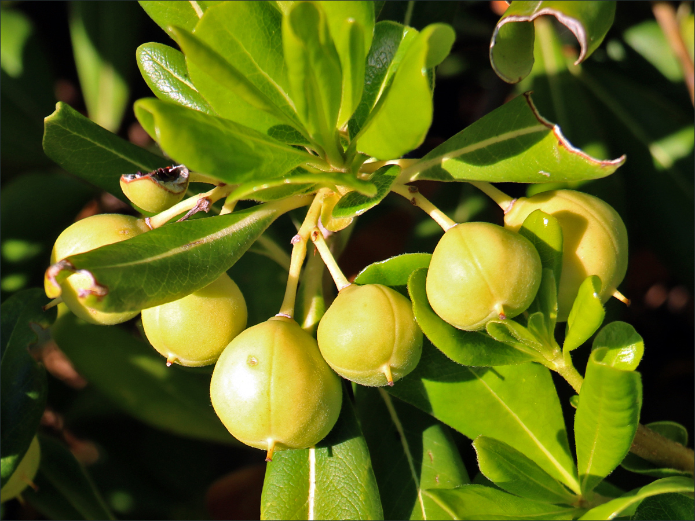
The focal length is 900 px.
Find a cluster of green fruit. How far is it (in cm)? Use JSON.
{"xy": [354, 325], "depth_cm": 8.9}
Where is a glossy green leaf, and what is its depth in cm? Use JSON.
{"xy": [174, 258], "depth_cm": 8.7}
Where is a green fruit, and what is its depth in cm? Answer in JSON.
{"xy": [275, 388], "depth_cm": 8.8}
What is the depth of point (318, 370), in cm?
9.2
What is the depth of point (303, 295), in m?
0.10
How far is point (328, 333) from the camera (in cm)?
9.0
